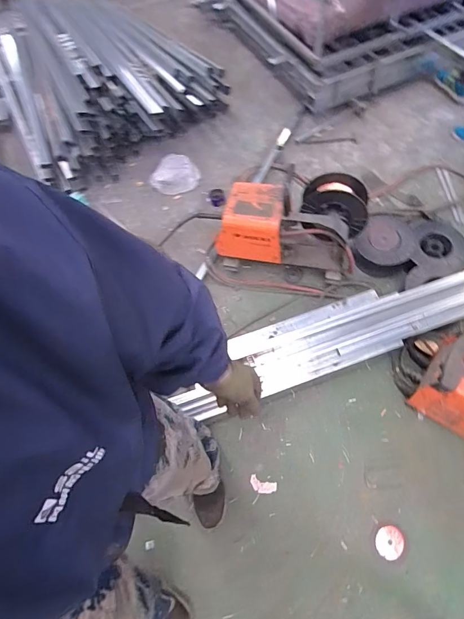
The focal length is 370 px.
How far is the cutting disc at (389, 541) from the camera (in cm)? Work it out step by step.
Edge pixels: (389, 524), (389, 561)
True span ≈ 11.5 cm
Span in pixels = 561 − 524 = 37 px
Distance from the camera = focal length × true span ÷ span in pixels = 370 × 11.5 ÷ 37 = 115.0 cm
